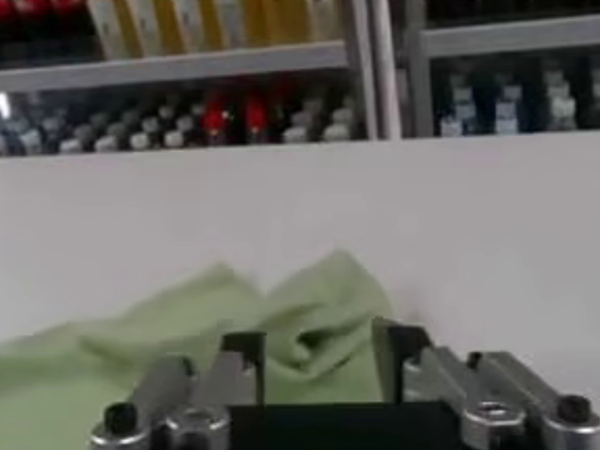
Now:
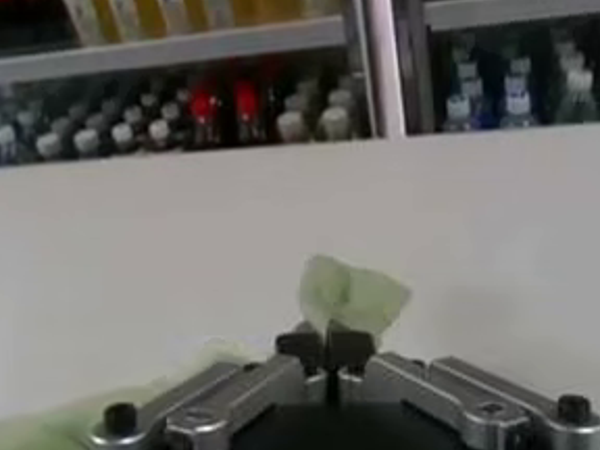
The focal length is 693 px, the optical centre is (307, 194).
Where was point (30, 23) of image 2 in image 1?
[59, 37]
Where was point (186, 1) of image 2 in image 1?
[204, 21]
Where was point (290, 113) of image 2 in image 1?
[296, 128]
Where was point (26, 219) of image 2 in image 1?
[55, 198]
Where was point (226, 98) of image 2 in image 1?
[237, 113]
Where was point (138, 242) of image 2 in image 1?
[149, 217]
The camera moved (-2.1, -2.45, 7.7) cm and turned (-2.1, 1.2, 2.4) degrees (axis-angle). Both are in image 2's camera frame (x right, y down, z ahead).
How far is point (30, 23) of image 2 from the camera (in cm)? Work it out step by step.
Match in image 1: (59, 37)
Lens distortion: small
Corrected for the turn = (59, 37) rotated by (2.1, -1.2, -2.4) degrees = (33, 20)
Disparity in x = 33 - 30 = 3 px, too small to triangulate
Depth by eye ≈ 107.1 cm
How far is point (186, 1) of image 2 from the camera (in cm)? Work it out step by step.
Match in image 1: (204, 21)
Lens distortion: small
Corrected for the turn = (204, 21) rotated by (2.1, -1.2, -2.4) degrees = (180, -2)
Disparity in x = 180 - 186 = -6 px, too small to triangulate
Depth by eye ≈ 99.3 cm
